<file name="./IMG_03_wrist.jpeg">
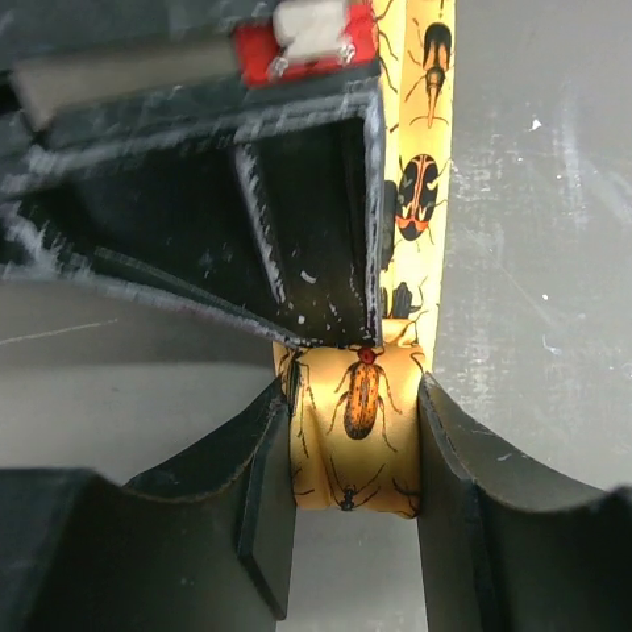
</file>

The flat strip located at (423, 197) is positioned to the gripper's right.
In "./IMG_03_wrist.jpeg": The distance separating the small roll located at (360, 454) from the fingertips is 3 centimetres.
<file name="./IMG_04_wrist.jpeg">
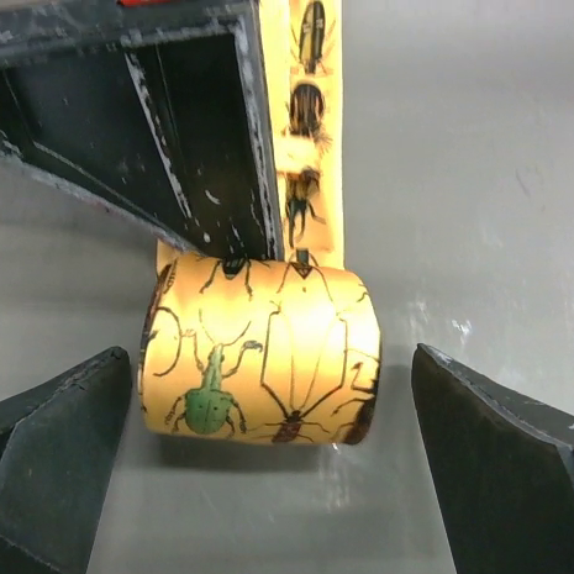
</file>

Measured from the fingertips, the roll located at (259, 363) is 4 centimetres away.
